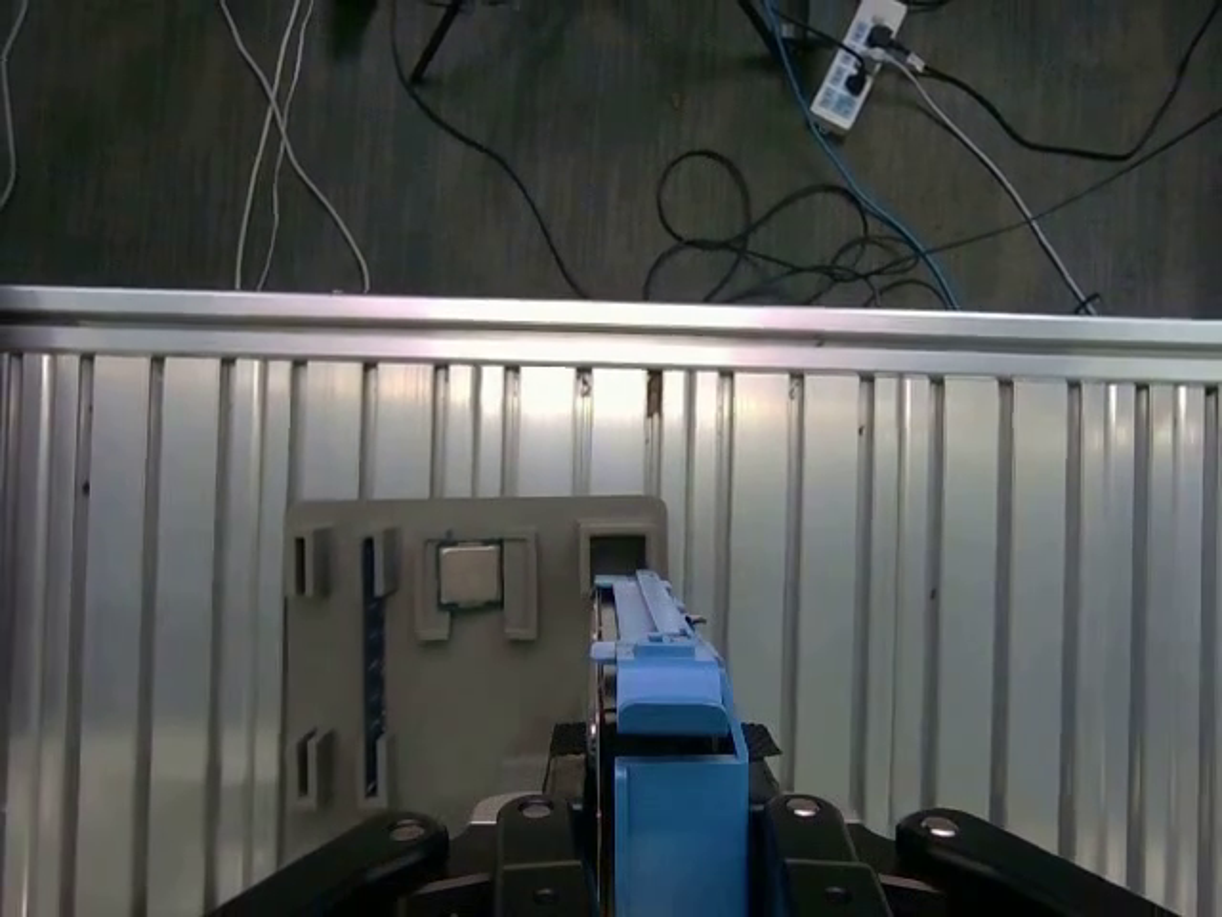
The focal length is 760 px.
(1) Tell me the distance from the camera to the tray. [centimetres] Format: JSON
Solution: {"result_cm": 41.3}
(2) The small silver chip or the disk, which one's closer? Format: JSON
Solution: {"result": "disk"}
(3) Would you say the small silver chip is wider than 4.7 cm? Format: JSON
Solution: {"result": false}
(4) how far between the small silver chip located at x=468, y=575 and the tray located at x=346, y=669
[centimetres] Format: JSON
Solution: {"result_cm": 8.6}
